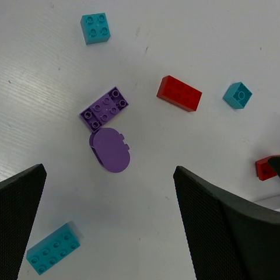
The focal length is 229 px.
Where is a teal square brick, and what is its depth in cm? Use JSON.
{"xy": [95, 28], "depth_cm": 29.6}
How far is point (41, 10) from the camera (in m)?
0.292
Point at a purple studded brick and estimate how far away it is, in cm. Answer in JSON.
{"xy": [103, 108], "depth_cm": 30.5}
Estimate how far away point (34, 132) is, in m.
0.299
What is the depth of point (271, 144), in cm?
42.0
